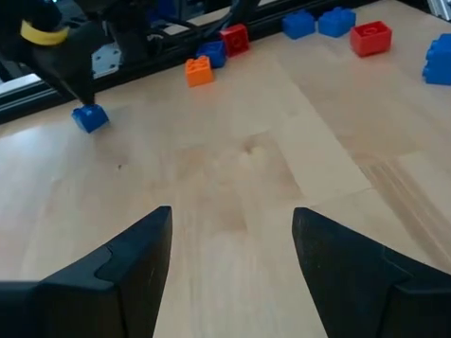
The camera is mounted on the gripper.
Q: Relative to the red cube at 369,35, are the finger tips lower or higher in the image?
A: Lower.
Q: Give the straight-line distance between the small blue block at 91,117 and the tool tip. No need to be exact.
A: 31 cm.
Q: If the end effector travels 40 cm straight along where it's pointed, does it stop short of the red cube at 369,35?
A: No.
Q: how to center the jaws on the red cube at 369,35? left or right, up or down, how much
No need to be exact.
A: Right 16 cm; up 8 cm.
